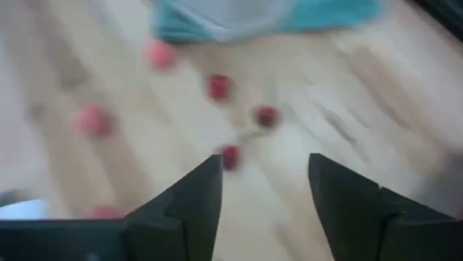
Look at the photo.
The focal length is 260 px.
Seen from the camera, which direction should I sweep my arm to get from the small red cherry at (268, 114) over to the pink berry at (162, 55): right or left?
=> left
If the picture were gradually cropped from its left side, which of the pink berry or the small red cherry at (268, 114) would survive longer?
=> the small red cherry
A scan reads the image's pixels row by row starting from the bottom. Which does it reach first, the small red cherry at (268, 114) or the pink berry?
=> the small red cherry
